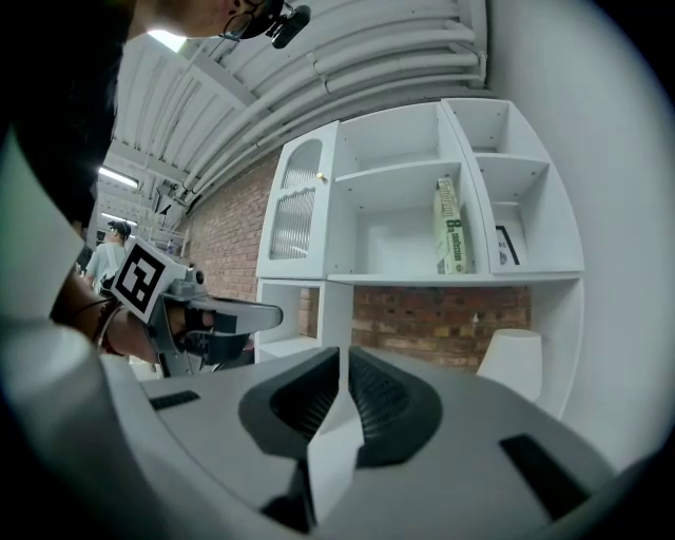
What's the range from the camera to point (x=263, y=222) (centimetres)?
Around 113.3 centimetres
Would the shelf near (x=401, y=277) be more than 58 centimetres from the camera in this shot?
No
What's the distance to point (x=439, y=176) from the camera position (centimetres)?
Around 39.7 centimetres
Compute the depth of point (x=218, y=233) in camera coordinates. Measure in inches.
Around 58.4 inches
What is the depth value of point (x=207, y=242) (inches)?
Around 63.6 inches
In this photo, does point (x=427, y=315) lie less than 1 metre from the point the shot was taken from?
Yes
